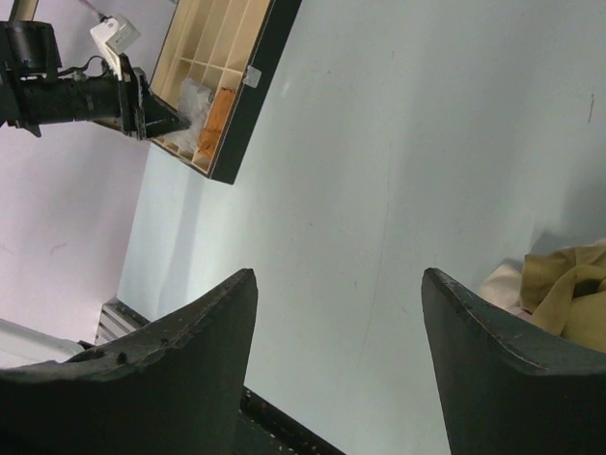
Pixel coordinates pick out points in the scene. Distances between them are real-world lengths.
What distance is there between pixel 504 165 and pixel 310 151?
0.891 ft

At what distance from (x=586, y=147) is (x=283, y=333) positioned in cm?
40.9

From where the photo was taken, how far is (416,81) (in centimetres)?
46.7

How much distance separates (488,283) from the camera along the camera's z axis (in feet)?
1.20

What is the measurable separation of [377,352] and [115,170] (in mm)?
760

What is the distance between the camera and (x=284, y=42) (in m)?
0.65

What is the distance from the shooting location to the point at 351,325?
18.85 inches

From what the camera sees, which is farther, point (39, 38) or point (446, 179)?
point (39, 38)

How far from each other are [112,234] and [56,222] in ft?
0.37

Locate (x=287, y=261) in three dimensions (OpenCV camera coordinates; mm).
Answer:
(-20, 46, 576)

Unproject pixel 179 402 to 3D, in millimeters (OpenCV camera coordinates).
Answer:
(-23, 32, 79)

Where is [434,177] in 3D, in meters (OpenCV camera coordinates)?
(0.141, -0.053, 0.432)

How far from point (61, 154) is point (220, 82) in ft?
1.39

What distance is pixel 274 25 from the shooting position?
63.2 cm

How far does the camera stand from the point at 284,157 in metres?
0.61

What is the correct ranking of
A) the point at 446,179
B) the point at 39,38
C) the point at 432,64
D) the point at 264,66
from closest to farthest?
the point at 446,179
the point at 432,64
the point at 39,38
the point at 264,66

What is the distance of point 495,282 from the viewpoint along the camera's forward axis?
36.1 centimetres

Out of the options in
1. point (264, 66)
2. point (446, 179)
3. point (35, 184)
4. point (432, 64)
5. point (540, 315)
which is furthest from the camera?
point (35, 184)

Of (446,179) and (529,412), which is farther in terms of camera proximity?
(446,179)

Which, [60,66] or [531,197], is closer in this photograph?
[531,197]

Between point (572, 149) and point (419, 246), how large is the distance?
0.17m

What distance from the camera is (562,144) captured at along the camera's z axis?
0.34 meters

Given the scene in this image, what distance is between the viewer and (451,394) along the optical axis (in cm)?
10.7
